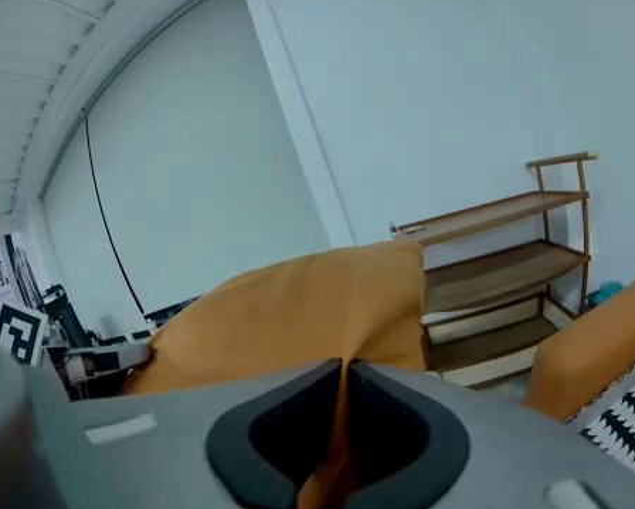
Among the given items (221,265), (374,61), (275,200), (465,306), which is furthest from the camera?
(221,265)

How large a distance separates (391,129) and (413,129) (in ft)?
0.271

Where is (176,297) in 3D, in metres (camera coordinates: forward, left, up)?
(1.428, 1.022, -0.295)

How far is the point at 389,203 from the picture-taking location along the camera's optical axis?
0.803 meters

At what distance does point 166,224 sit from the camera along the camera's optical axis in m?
1.285

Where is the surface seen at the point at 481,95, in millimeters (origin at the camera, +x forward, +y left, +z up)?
(595, -625, 650)

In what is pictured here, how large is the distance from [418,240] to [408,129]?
479mm

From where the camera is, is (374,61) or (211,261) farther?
(211,261)

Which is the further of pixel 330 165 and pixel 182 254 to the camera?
pixel 182 254

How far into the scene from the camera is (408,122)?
705 millimetres

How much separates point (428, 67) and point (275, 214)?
953 mm

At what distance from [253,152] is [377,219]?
0.712 m

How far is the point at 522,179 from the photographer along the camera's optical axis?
0.632 meters

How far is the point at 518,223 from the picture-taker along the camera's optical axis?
0.672 meters

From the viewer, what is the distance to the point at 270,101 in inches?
37.34

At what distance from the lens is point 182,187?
1187 mm

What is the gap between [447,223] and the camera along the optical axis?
63.9cm

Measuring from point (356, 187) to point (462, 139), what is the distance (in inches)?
18.53

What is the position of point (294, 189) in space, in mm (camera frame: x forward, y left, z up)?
(1034, 117, 317)

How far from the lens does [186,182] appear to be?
46.03 inches

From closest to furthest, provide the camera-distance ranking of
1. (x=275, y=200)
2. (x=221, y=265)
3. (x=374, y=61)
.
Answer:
1. (x=374, y=61)
2. (x=275, y=200)
3. (x=221, y=265)

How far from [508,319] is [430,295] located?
0.553m

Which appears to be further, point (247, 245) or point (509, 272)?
point (247, 245)
